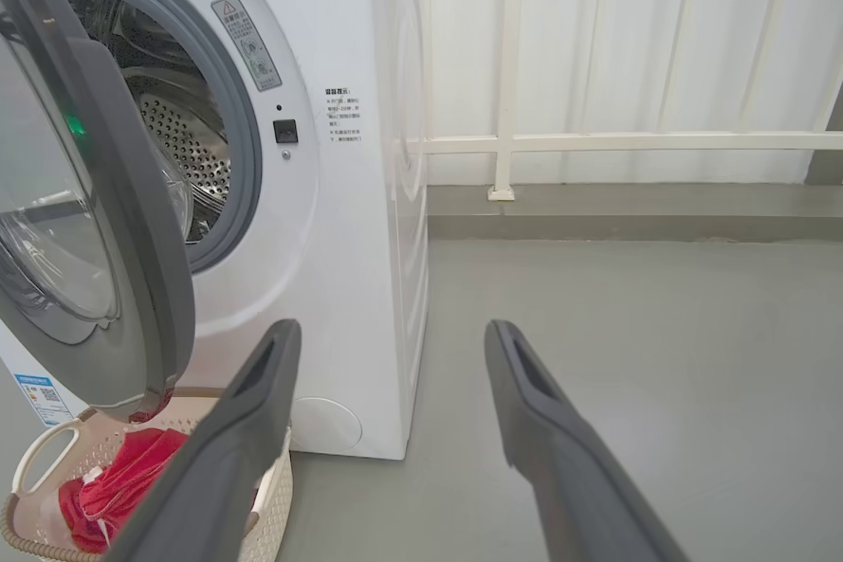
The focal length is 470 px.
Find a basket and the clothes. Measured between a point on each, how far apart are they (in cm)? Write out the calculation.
Basket: pixel (28, 534), depth: about 51.1 cm
Clothes: pixel (121, 477), depth: about 50.0 cm
Gap across the image: about 13.7 cm
Depth gap = 51.1 - 50.0 = 1.1 cm
Straight-line distance = sqrt(gap across the image^2 + depth gap^2) = sqrt(13.7^2 + 1.1^2) = 13.7 cm
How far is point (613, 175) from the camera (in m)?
1.431
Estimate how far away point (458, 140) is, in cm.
136.2
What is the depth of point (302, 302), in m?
0.546
